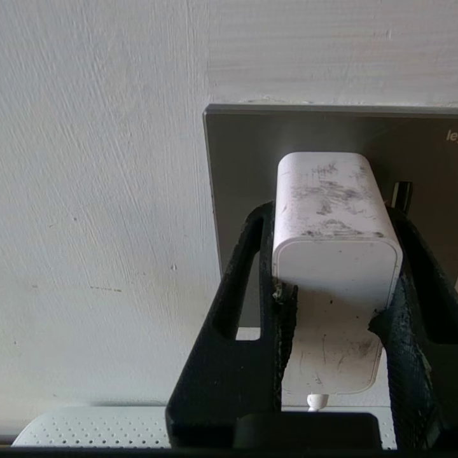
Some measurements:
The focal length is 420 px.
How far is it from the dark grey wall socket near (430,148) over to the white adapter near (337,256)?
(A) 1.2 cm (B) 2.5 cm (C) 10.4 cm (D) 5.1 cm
D

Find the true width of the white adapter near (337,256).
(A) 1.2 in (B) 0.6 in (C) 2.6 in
A

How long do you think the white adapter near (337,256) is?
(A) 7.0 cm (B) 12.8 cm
A

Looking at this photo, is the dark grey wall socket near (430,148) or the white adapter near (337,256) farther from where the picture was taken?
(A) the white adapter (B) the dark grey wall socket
B

